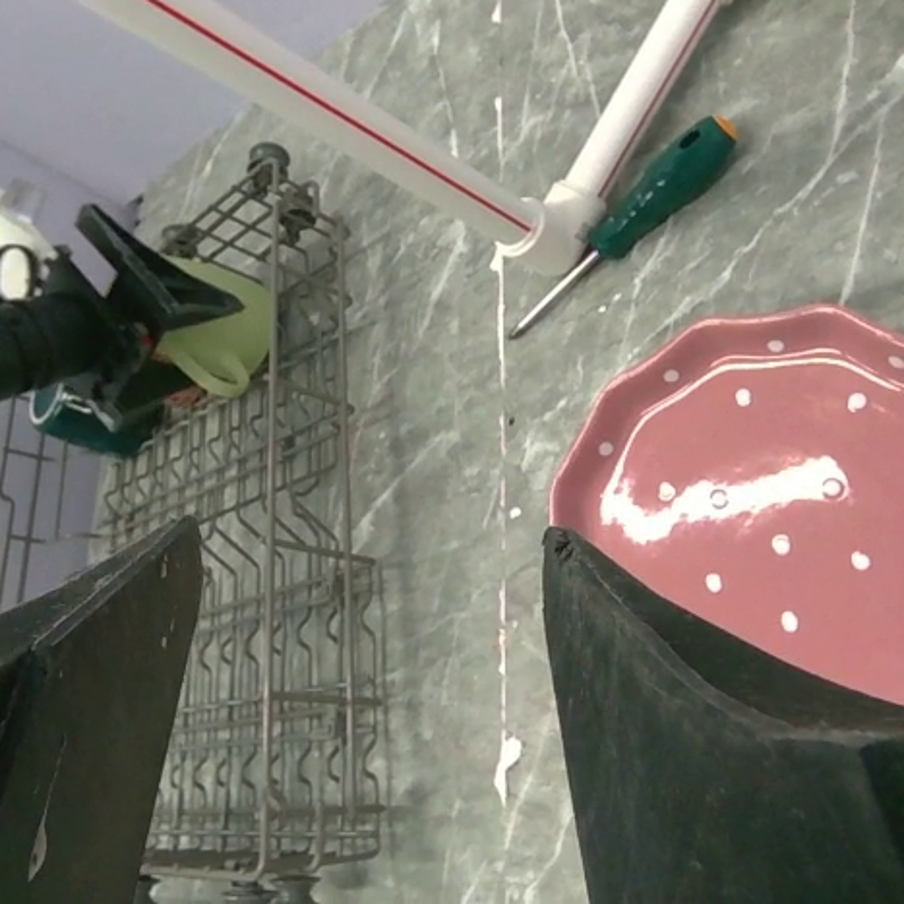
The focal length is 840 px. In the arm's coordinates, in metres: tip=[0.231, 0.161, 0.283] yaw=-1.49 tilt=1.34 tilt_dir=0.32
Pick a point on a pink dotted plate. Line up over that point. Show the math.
Pink dotted plate: at (808, 479)
Where the gripper would land: (864, 655)
Error right in the image ~ -0.005 m
Error up in the image ~ 0.068 m
Image right, in the arm's axes = (cos(yaw), sin(yaw)) = (cos(-1.49), sin(-1.49)) = (0.081, -0.997)
Image up, in the arm's axes = (-sin(yaw), cos(yaw)) = (0.997, 0.081)
Move = error right * image right + error up * image up = -0.005 * (0.081, -0.997) + 0.068 * (0.997, 0.081) = (0.067, 0.010) m
Target = tip + move = (0.231, 0.161) + (0.067, 0.010) = (0.298, 0.171) m
Distance to move = sqrt(0.067**2 + 0.010**2) = 0.068 m
Lined up before moving (within 0.02 m)? 0.068 >= 0.02, so no
